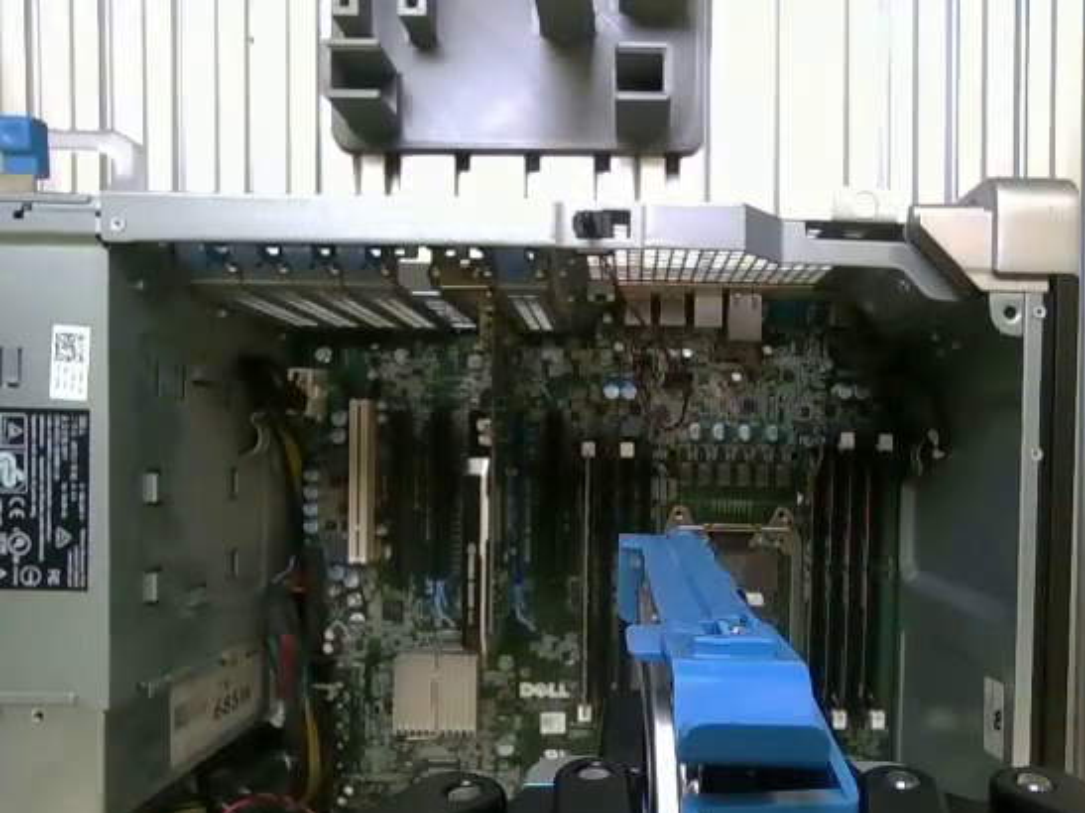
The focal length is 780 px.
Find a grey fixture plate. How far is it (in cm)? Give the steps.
Location: (425, 74)
Edge pixels: (326, 77), (707, 77)
Size in pixels = 707 - 326 = 381 px
Physical size ≈ 20.4 cm
Depth = focal length · physical size / size in pixels = 780 · 20.4 / 381 = 41.8 cm
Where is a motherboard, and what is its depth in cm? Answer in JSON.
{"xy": [482, 464], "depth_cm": 35.0}
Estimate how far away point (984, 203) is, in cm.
27.8
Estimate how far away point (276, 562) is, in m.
0.399
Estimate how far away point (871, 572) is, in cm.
41.9
